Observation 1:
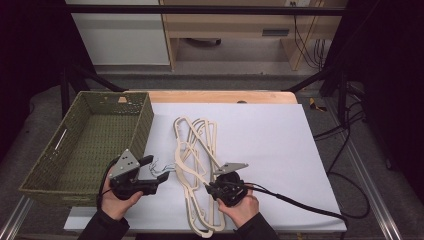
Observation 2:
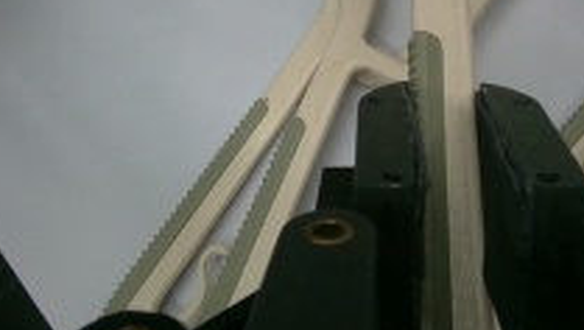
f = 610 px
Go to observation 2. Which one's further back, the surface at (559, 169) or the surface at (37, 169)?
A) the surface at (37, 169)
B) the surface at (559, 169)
A
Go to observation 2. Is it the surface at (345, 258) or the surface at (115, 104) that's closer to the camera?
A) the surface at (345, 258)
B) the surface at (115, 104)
A
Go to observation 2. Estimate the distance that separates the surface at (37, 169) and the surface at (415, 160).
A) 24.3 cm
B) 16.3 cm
B
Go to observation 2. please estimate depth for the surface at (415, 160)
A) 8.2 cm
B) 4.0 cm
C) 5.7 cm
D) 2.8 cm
A
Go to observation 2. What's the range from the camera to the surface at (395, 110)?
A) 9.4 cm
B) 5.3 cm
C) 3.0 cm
A
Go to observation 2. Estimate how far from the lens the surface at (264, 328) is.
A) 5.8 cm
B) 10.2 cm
A
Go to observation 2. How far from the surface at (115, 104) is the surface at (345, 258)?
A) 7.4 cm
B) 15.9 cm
B
